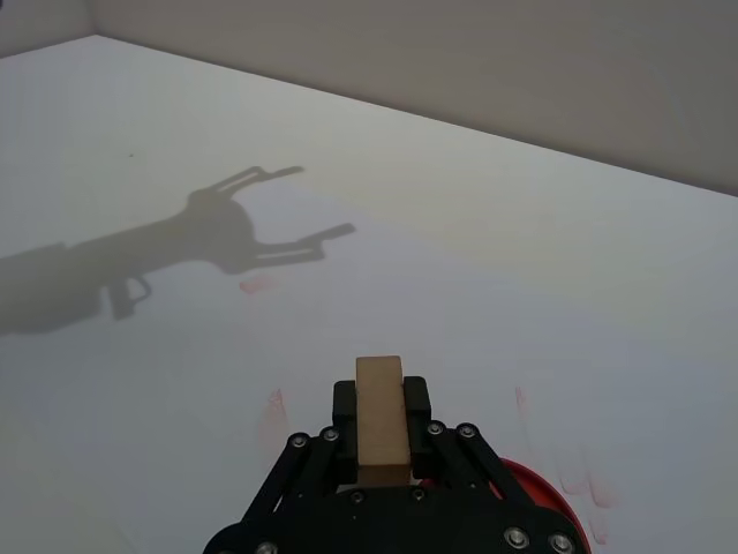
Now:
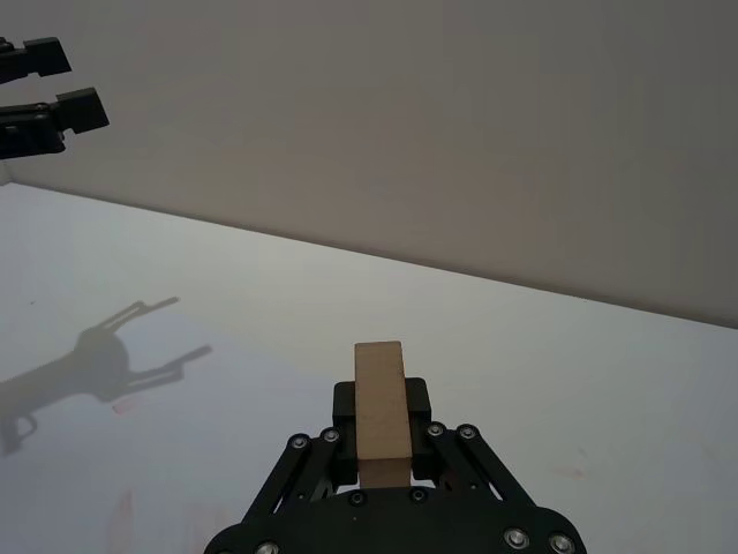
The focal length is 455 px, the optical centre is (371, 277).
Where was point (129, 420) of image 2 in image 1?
[263, 299]
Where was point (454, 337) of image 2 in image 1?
[677, 250]
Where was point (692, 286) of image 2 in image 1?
out of view
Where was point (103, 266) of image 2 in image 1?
[207, 125]
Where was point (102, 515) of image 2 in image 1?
[244, 409]
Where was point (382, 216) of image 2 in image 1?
[568, 90]
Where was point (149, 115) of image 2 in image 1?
out of view
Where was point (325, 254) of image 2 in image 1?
[479, 137]
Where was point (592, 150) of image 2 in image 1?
out of view
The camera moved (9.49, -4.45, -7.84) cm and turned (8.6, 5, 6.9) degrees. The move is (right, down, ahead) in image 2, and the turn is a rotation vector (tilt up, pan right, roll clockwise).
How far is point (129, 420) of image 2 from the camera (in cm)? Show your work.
Same point in image 1: (263, 299)
Lens distortion: small
Without the rotation = (263, 299) rotated by (-8.6, -5, -6.9) degrees = (225, 386)
Parallax in x = 225 - 129 = 96 px
Pixels from centre = 225 - 371 = -146 px
Depth = (focal length × move right - pixels from centre × move ahead) / parallax = (455 × 9.49 - (-146) × (-7.84)) / 96 = (4317.95 - 1144.64) / 96 = 3173.31 / 96 = 33.1 cm
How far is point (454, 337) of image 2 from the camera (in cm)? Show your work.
Same point in image 1: (677, 250)
Lens distortion: small
Without the rotation = (677, 250) rotated by (-8.6, -5, -6.9) degrees = (620, 286)
Parallax in x = 620 - 454 = 166 px
Pixels from centre = 620 - 371 = 249 px
Depth = (focal length × move right - pixels from centre × move ahead) / parallax = (455 × 9.49 - 249 × (-7.84)) / 166 = (4317.95 - (-1952.16)) / 166 = 6270.11 / 166 = 37.8 cm
